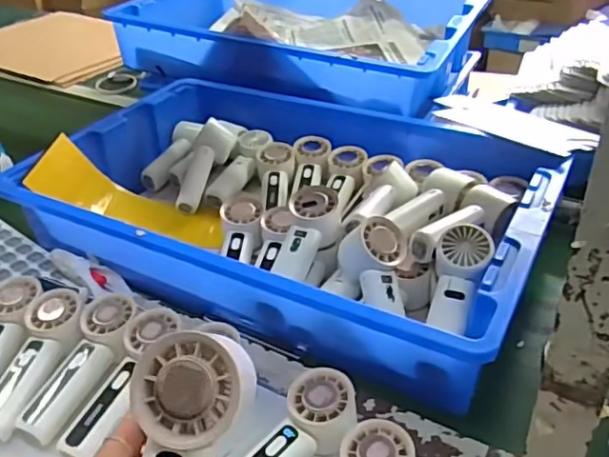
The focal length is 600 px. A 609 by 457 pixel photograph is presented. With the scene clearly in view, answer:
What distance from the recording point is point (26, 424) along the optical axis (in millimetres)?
563

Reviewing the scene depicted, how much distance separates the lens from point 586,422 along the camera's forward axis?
41.3 centimetres

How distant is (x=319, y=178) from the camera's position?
90.4 centimetres

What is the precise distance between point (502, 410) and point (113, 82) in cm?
118.7

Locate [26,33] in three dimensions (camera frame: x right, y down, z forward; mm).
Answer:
(-926, -649, 1979)

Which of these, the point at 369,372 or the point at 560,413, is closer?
the point at 560,413

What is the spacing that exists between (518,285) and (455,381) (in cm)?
10.8

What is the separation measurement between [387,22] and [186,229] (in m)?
0.769

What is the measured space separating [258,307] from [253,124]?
17.96 inches

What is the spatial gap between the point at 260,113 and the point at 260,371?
0.517 metres

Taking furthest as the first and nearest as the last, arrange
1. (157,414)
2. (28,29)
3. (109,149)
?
1. (28,29)
2. (109,149)
3. (157,414)

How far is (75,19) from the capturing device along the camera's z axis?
206.0cm

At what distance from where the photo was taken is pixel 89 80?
1417mm

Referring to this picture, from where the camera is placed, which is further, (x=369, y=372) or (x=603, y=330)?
(x=369, y=372)

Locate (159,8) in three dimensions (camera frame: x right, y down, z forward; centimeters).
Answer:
(-31.6, -48.1, 129.7)

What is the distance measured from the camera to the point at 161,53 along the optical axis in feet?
3.829

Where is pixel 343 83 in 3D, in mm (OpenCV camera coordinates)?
(65, -244, 1004)

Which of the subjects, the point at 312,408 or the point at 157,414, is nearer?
the point at 157,414

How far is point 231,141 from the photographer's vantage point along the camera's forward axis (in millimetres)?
939

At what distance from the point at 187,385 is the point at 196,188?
1.996 ft

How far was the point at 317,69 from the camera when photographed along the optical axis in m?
1.010

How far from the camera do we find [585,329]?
37.7 cm

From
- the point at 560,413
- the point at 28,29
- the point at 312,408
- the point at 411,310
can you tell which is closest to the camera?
the point at 560,413
